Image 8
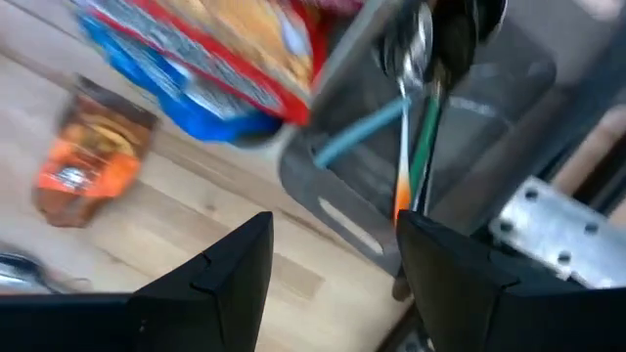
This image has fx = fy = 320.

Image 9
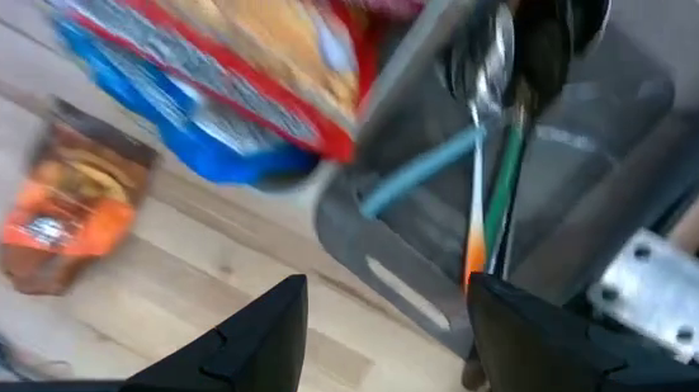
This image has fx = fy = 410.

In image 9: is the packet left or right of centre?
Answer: left
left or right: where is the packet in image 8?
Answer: left
